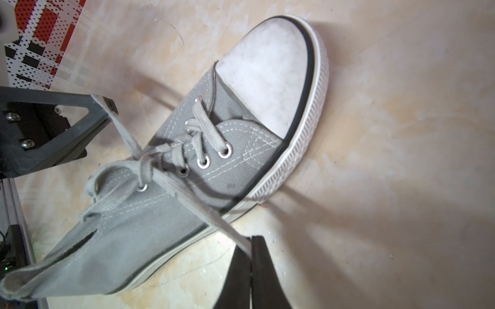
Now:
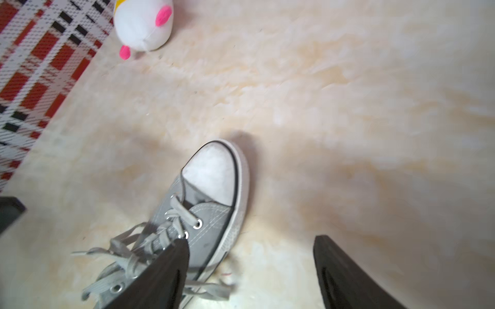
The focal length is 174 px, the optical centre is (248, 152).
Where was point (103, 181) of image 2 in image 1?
hidden
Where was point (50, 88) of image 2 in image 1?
[58, 19]
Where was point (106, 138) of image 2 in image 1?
[112, 60]
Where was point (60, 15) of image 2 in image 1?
out of view
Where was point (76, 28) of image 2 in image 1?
out of view
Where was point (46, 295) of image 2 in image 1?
[70, 219]
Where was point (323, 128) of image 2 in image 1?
out of view
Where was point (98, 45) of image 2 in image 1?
out of view
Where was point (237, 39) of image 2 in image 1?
out of view
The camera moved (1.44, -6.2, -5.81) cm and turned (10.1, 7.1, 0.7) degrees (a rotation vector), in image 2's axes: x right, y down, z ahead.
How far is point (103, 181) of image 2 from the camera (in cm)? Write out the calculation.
Same point in image 1: hidden, so can't triangulate
Estimated depth ≈ 28.8 cm
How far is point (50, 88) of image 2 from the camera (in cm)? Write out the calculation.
Same point in image 1: (58, 19)
Lens distortion: small, but non-square pixels can throw off triangulation
Estimated depth ≈ 45.7 cm
